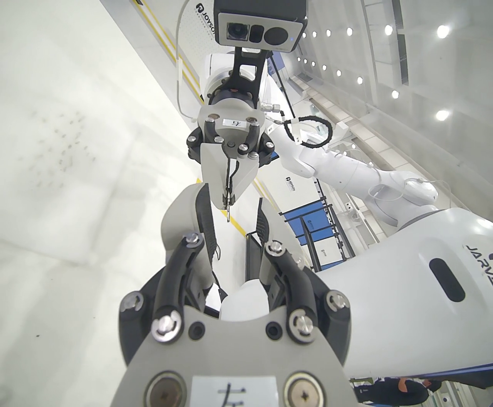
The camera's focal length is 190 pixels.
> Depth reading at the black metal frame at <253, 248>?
I'd estimate 91.0 in.
